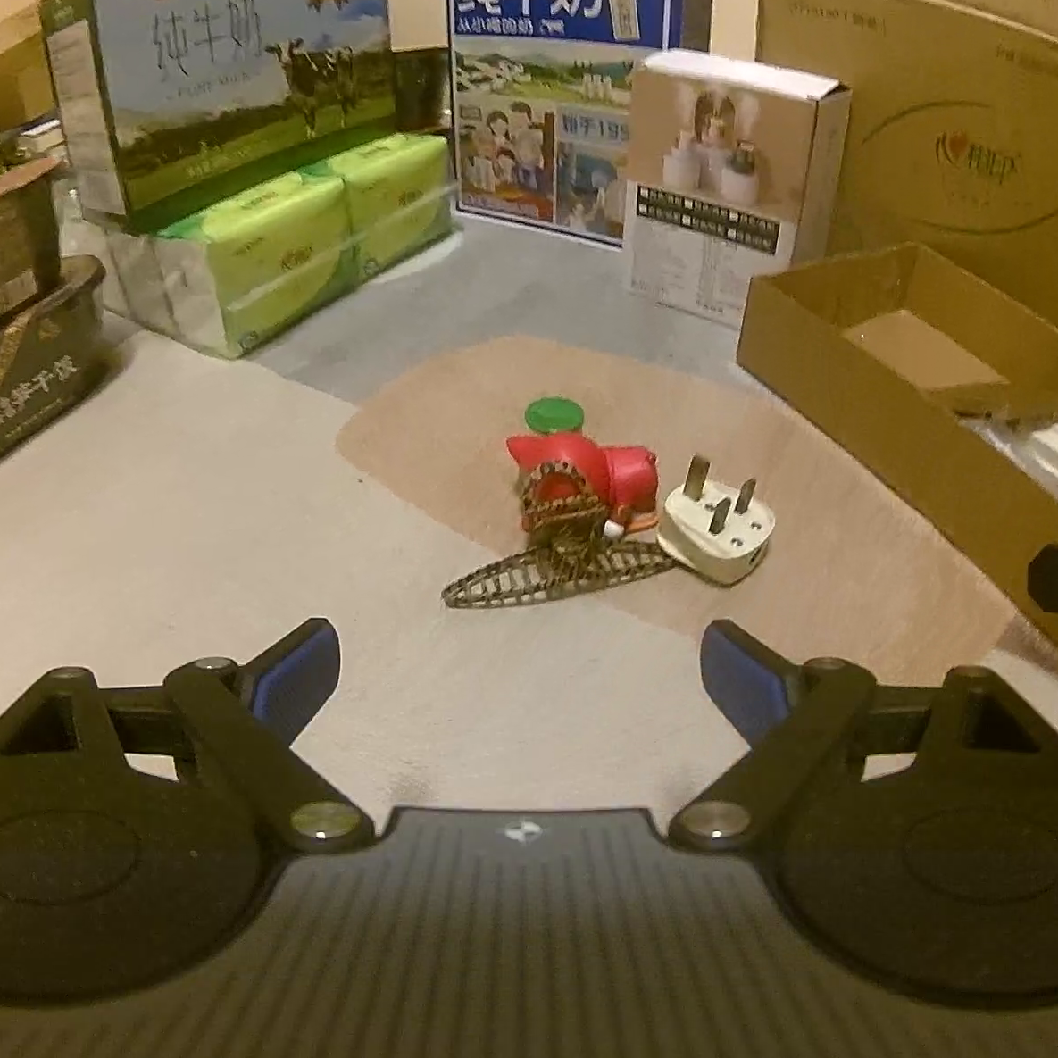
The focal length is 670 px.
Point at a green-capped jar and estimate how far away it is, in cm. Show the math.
Location: (555, 417)
Opposite edges: (524, 417), (583, 413)
Span in pixels = sqrt((583 - 524)^2 + (417 - 413)^2) = 59 px
True span ≈ 3.0 cm
Depth = focal length * true span / span in pixels = 670 * 3.0 / 59 = 34.1 cm
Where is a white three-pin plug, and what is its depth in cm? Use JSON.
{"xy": [716, 529], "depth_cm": 28.8}
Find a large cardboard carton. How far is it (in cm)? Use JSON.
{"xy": [987, 125], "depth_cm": 36.9}
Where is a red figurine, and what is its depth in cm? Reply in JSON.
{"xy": [589, 473], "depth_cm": 30.1}
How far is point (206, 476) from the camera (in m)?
0.35
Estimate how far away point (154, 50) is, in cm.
33.2
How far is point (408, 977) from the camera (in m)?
0.04
